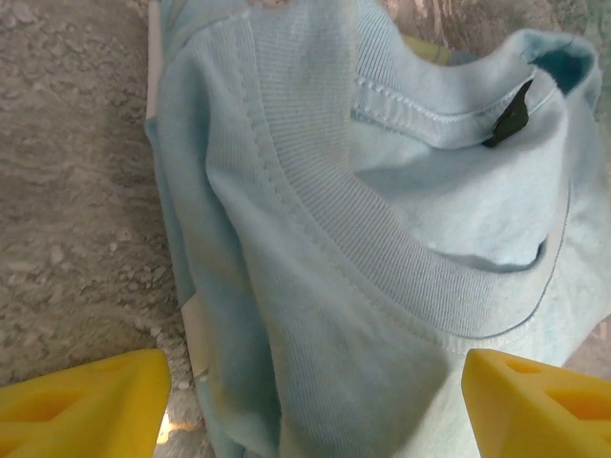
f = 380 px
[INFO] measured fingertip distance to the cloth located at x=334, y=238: 0.035 metres.
